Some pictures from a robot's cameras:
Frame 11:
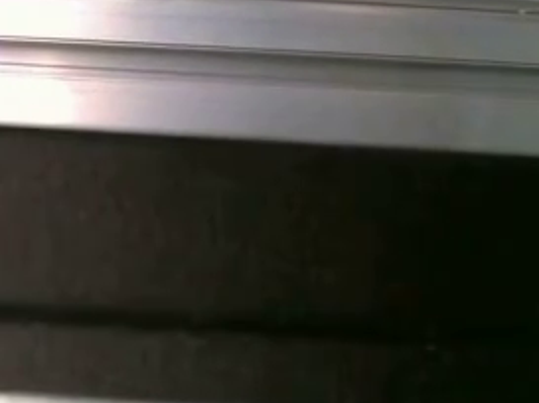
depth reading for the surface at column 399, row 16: 213 mm
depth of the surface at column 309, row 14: 215 mm
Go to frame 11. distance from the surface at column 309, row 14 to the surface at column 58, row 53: 70 mm
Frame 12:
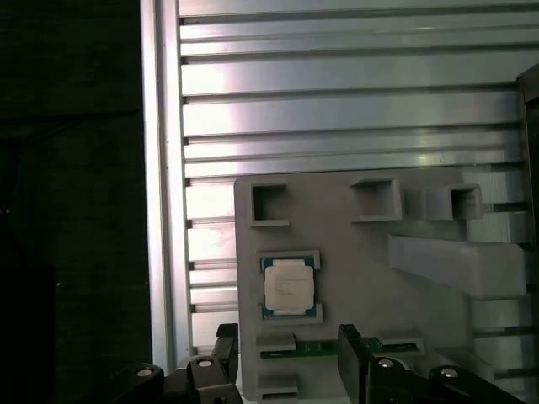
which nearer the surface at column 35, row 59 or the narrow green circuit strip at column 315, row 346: the narrow green circuit strip at column 315, row 346
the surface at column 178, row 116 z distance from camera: 321 mm
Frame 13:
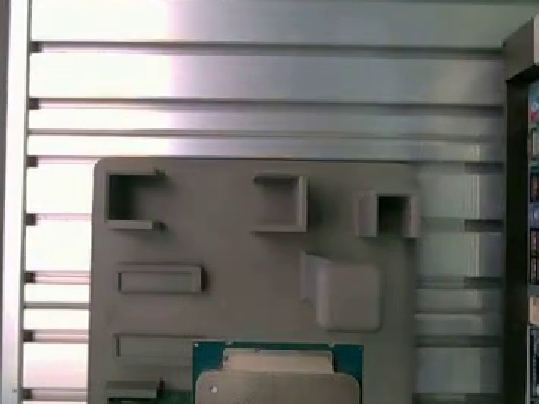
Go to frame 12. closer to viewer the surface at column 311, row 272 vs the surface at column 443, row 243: the surface at column 443, row 243
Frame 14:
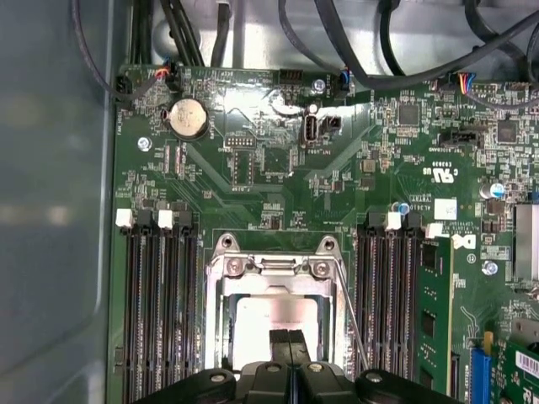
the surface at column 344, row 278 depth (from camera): 182 mm
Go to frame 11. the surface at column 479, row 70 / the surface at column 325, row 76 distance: 43 mm
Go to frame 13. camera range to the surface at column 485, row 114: 422 mm
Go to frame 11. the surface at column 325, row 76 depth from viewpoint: 215 mm
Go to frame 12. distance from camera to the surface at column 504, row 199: 322 mm
